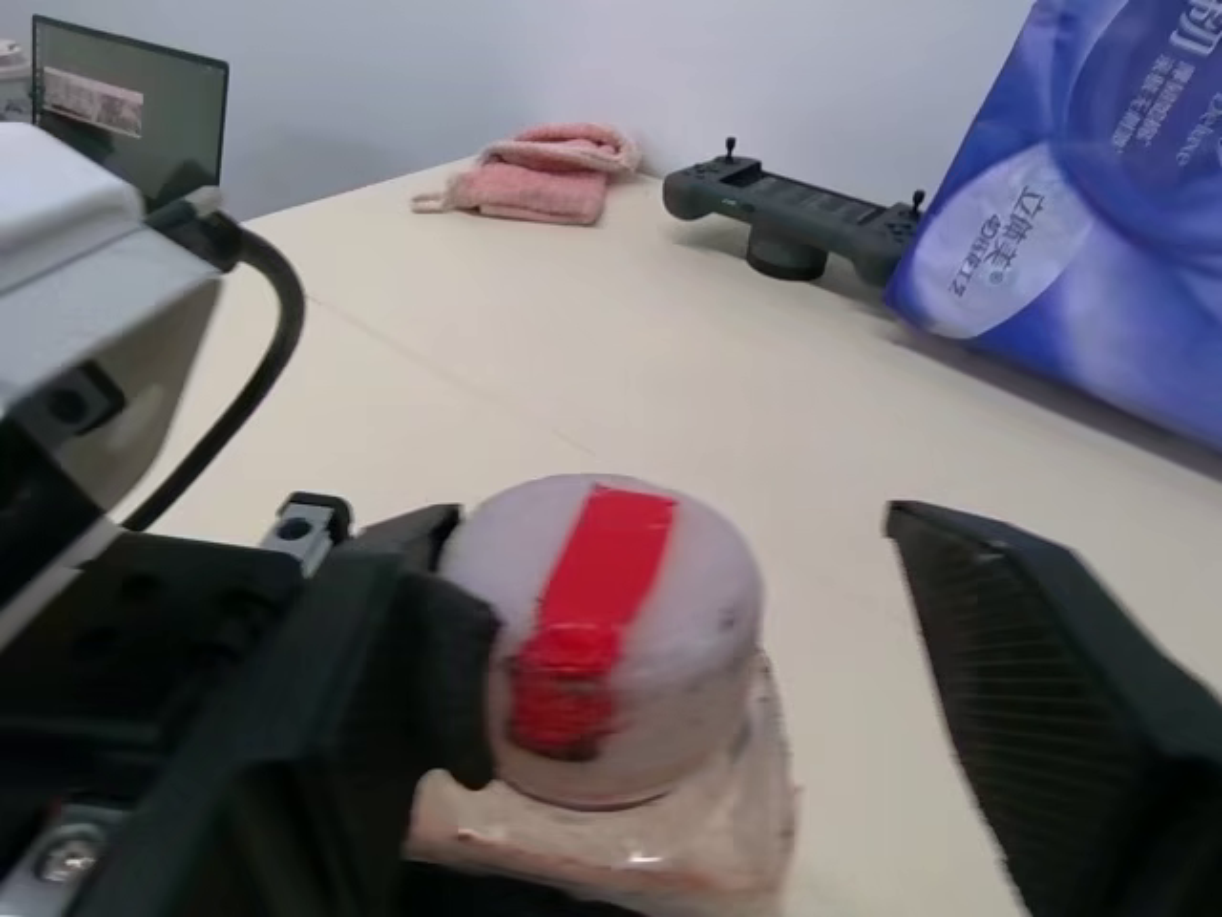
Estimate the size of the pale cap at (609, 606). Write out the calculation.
Real span ~ 4.2 cm
Opposite edges: (572, 477), (664, 792)
Span in pixels = sqrt((664 - 572)**2 + (792 - 477)**2) = 328 px
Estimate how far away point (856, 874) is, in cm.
23.3
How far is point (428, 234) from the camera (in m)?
0.604
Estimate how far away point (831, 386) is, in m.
0.461
